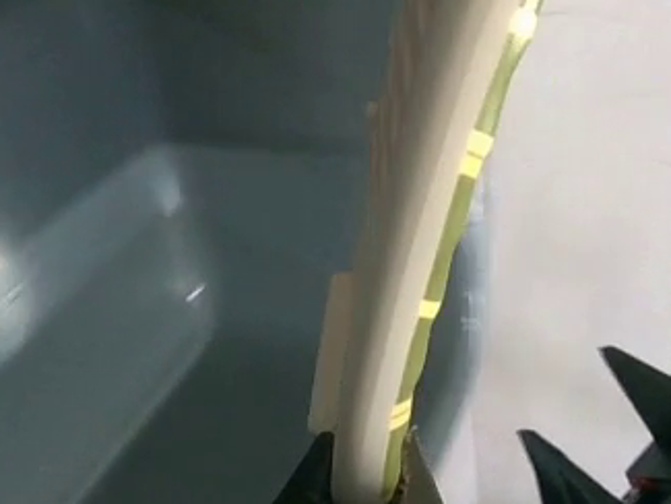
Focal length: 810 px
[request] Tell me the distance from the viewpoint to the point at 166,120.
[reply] That's 14.4 in.
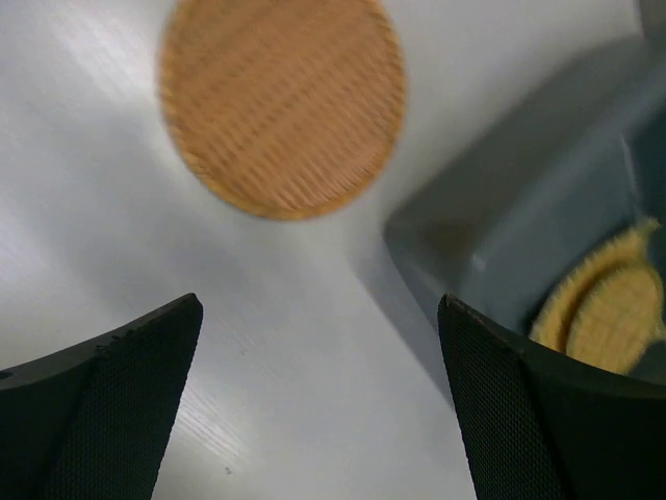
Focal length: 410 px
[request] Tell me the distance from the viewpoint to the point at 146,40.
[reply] That's 10.0 in.
